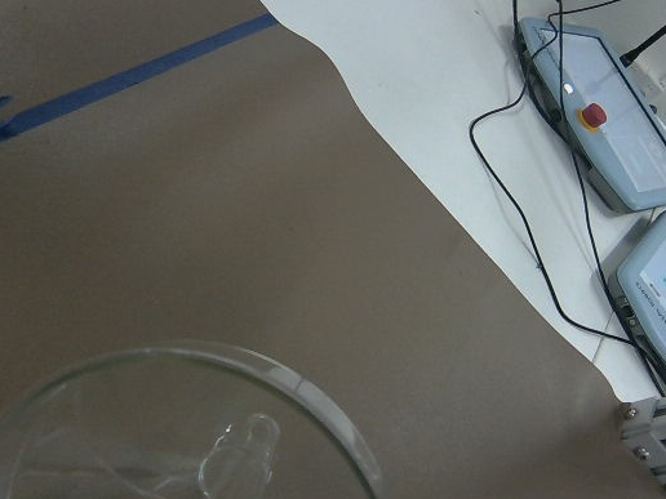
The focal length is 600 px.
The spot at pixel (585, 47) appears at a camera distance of 88.3 cm.
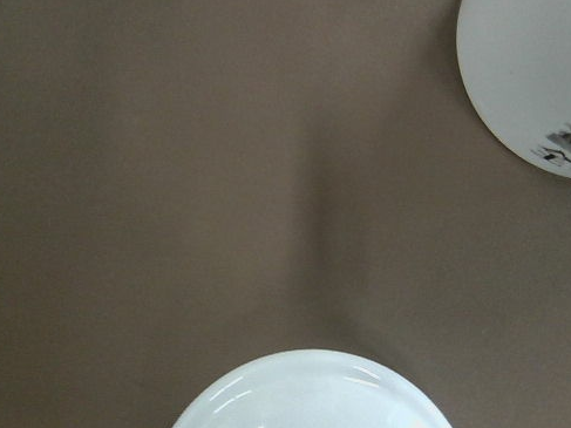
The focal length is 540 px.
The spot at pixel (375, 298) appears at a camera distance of 19.1 cm.
